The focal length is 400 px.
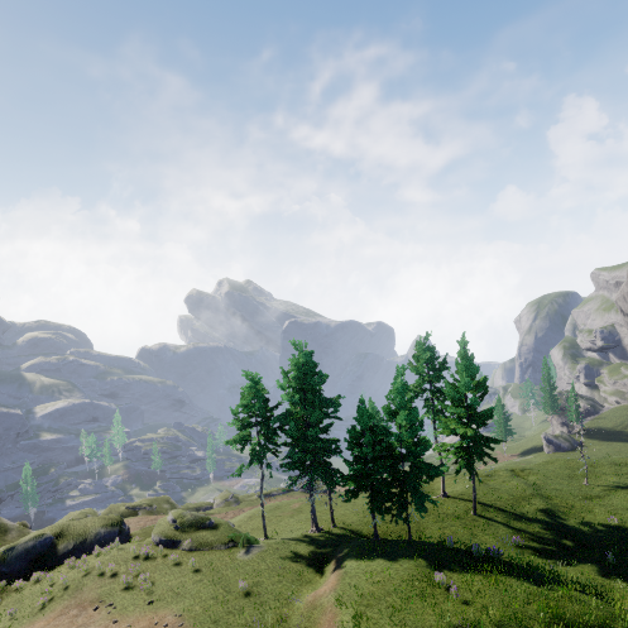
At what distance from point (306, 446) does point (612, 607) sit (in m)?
17.0

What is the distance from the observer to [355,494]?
23.7 meters

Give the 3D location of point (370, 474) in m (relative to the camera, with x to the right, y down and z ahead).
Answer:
(3.41, 9.98, 24.13)

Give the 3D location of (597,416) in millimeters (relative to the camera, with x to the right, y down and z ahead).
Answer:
(53125, 20080, 78352)

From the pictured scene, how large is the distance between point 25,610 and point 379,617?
22.8m

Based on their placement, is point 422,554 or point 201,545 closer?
point 422,554

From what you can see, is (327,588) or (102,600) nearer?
(327,588)

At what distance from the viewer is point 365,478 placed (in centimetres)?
2342

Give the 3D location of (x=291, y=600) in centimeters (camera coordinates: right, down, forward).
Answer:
(-112, 1403, 1837)

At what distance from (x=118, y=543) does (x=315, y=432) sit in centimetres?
1657

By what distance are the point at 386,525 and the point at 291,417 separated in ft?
34.7

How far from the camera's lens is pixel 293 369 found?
93.1 feet

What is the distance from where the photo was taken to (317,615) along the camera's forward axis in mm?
17771

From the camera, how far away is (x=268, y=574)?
22381mm

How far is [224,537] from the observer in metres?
26.4

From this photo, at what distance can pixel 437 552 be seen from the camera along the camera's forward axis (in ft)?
68.2

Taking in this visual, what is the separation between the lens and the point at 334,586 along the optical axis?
62.1ft

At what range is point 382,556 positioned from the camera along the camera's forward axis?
68.2 ft

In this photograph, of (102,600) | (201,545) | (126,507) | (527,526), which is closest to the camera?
(102,600)

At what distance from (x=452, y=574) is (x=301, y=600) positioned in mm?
7627

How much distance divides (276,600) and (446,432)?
1637 centimetres

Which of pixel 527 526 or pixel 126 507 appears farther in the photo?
pixel 126 507

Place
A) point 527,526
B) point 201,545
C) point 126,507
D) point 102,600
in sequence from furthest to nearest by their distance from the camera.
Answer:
point 126,507 > point 527,526 > point 201,545 > point 102,600
